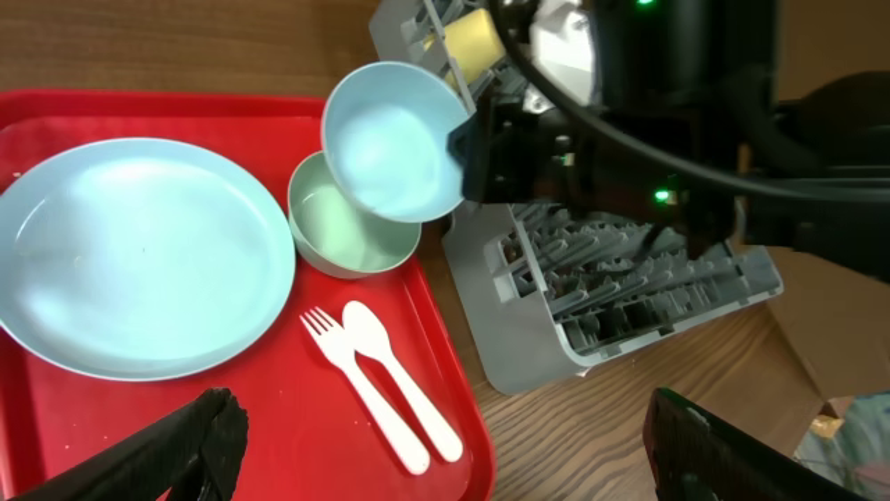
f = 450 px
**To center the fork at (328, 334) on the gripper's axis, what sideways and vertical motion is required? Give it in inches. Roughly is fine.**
Left 4 in / down 6 in

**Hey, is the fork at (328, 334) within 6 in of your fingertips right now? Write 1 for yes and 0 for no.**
0

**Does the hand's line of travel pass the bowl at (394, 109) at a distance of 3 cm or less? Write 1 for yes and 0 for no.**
0

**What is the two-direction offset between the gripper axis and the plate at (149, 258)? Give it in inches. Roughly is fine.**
Left 8 in / down 3 in

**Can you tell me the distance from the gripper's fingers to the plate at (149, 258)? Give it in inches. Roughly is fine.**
Approx. 12 in

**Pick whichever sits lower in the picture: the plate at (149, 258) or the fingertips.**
The fingertips

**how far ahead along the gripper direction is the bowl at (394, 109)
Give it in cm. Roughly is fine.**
Approx. 31 cm

